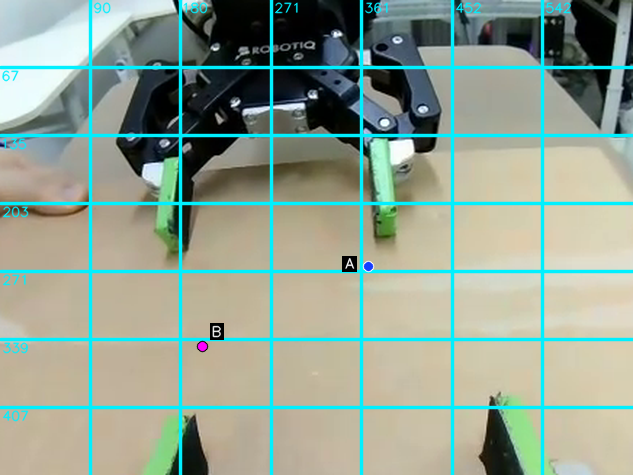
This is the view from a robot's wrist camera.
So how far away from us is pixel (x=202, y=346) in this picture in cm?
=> 18.8 centimetres
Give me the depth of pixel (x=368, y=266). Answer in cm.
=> 21.4 centimetres
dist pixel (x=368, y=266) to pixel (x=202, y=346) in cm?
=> 7.3 centimetres
